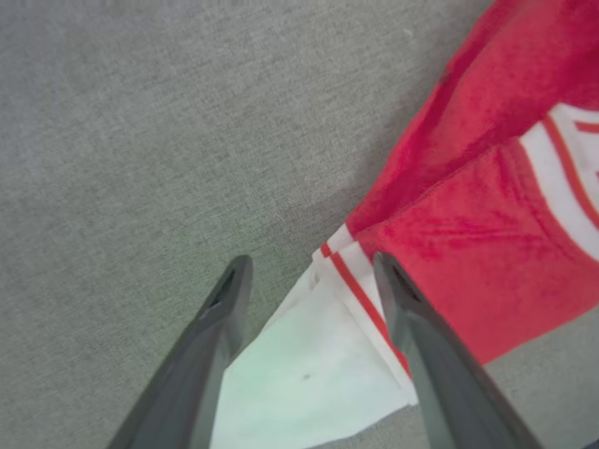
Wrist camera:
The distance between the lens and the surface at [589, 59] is 10.8 cm.
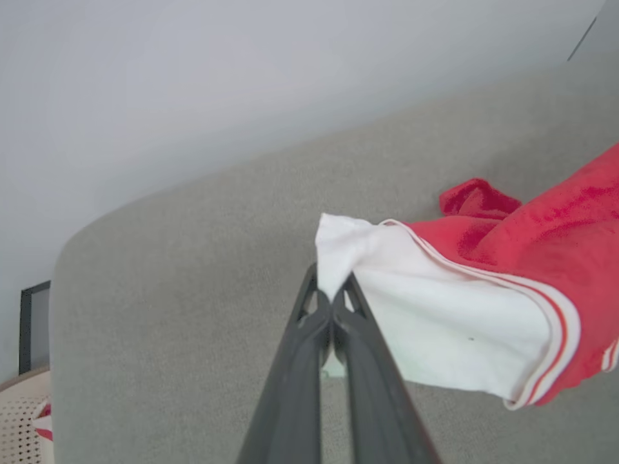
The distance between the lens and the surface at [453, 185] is 34.8 cm.
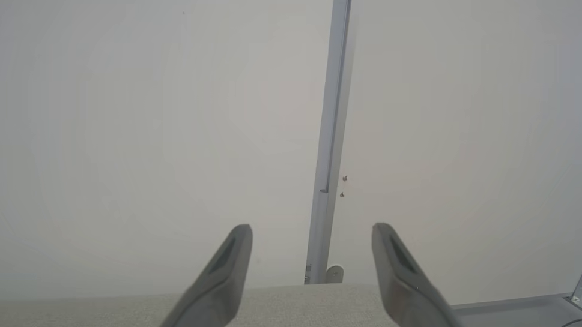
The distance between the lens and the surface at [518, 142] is 70.6 cm.
